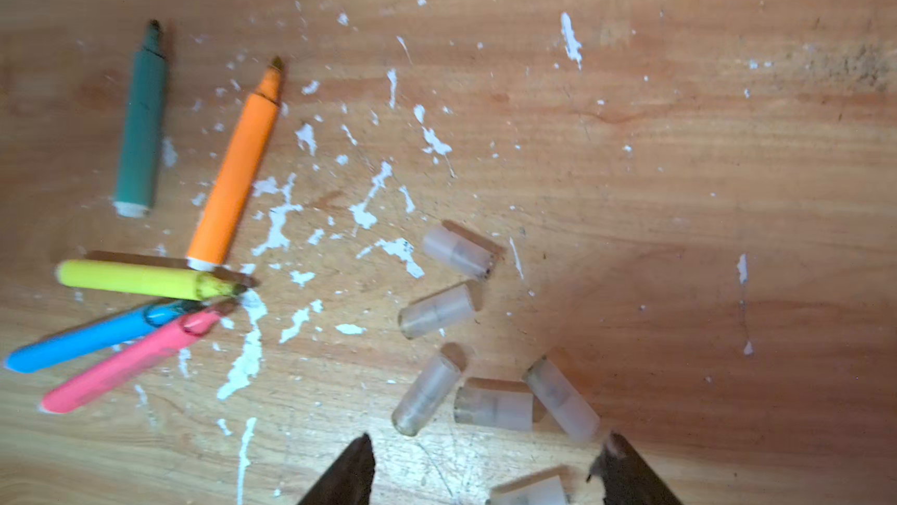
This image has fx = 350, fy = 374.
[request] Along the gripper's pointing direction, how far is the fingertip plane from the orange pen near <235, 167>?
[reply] Approx. 14 cm.
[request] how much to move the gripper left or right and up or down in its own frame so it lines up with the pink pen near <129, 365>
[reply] To line the gripper up with the pink pen near <129, 365> in its own frame, it should move 20 cm left and 5 cm down.
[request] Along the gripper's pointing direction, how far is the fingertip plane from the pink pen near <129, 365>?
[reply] Approx. 9 cm.
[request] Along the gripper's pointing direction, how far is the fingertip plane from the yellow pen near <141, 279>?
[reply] Approx. 11 cm.
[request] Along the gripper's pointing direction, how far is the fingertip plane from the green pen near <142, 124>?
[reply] Approx. 17 cm.
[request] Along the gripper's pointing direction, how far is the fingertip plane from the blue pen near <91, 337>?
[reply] Approx. 10 cm.
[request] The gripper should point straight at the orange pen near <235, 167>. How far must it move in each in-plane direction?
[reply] 14 cm left and 4 cm up to line up with the orange pen near <235, 167>.
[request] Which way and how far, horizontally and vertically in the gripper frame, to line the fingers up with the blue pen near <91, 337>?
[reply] To line the gripper up with the blue pen near <91, 337> in its own frame, it should move 22 cm left and 4 cm down.
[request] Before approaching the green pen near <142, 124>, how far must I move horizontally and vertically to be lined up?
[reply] Jog 21 cm left and 6 cm up.
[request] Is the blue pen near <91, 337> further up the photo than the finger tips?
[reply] Yes.
